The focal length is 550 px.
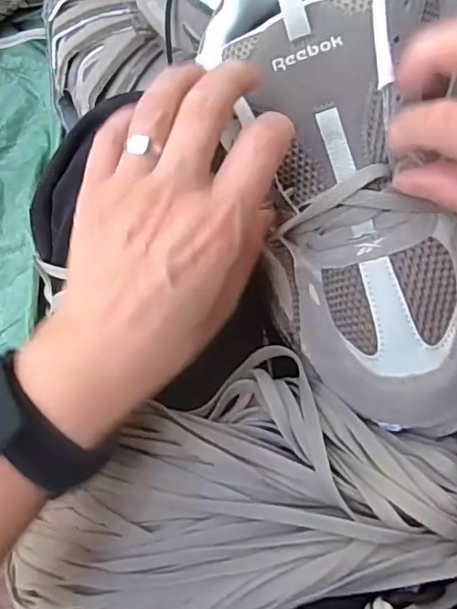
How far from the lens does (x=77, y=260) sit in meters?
0.237

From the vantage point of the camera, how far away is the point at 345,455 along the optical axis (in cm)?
29.6

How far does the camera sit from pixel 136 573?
301mm

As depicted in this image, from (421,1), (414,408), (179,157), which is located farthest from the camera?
(414,408)

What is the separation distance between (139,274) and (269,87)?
12.5 cm

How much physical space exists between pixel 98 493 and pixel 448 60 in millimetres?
270

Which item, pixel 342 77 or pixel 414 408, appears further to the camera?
pixel 414 408

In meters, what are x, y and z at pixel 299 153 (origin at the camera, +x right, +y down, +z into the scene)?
(0.035, -0.079, 0.284)

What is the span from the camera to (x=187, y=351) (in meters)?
0.240

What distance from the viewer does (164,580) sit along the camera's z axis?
0.985 ft

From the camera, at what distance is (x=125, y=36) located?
1.864ft

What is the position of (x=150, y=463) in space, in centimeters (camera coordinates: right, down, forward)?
(-4.5, 8.4, 31.3)

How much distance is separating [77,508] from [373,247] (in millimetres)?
213

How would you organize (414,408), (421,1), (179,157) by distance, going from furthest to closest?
1. (414,408)
2. (421,1)
3. (179,157)

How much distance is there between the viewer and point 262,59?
0.272 metres

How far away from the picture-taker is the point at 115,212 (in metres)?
0.225

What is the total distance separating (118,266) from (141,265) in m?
0.011

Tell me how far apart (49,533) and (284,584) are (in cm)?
12.9

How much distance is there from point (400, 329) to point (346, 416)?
0.054 metres

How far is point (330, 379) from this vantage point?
319mm

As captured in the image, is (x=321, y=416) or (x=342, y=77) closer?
(x=342, y=77)

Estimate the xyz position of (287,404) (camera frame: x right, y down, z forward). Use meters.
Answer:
(0.028, 0.050, 0.310)
